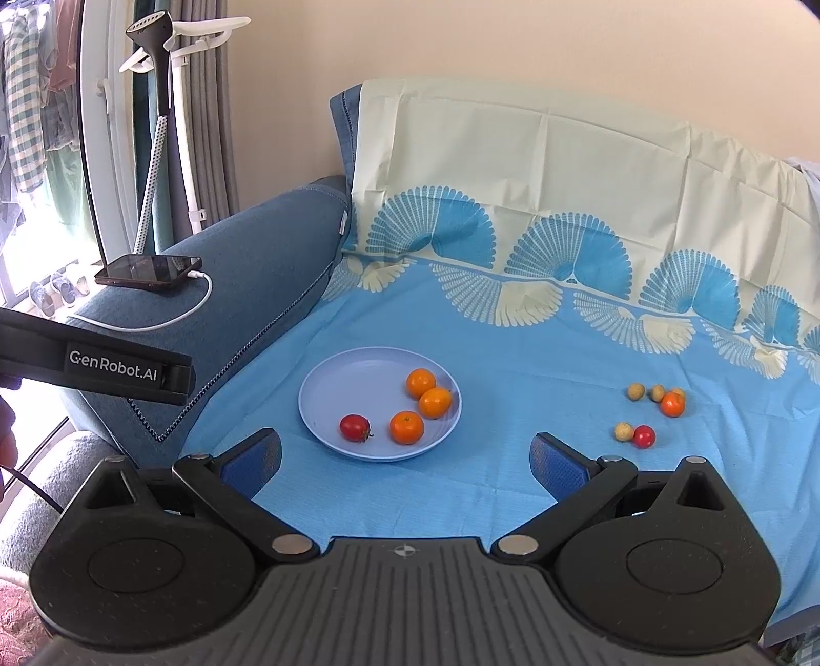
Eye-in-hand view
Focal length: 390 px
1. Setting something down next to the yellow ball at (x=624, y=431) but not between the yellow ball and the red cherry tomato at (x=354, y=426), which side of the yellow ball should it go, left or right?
right
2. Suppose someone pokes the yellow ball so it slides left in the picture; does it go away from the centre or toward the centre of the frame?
toward the centre
